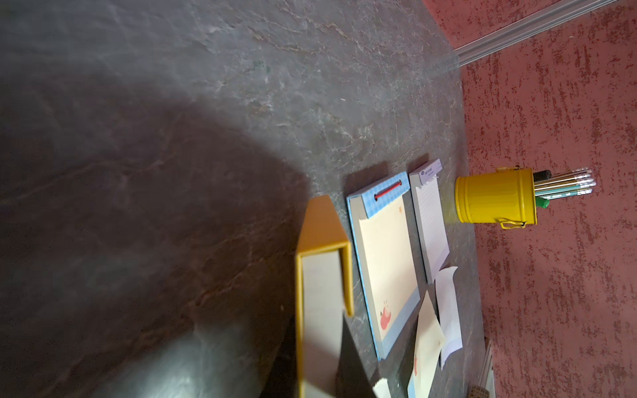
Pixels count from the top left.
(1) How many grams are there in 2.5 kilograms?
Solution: There are 2,500 grams in 2.5 kilograms.
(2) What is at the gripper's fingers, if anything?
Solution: A yellow-edged object with a pale white face is at the gripper's dark fingers.
(3) How far off is the spot at (375, 252) from whoever took this picture (inches)? Answer in a sentence.
Solution: Measured from the camera, the spot at (375, 252) is 7.9 inches away.
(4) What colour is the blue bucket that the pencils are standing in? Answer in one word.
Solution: Yellow
(5) What depth does the camera see the lavender page @ (448, 310) at (inches)? Answer in a sentence.
Solution: The camera sees the lavender page @ (448, 310) at a depth of 14.4 inches.
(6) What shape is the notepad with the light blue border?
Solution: Rectangular
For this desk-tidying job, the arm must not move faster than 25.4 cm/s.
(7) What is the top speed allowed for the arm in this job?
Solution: 25.4 cm/s
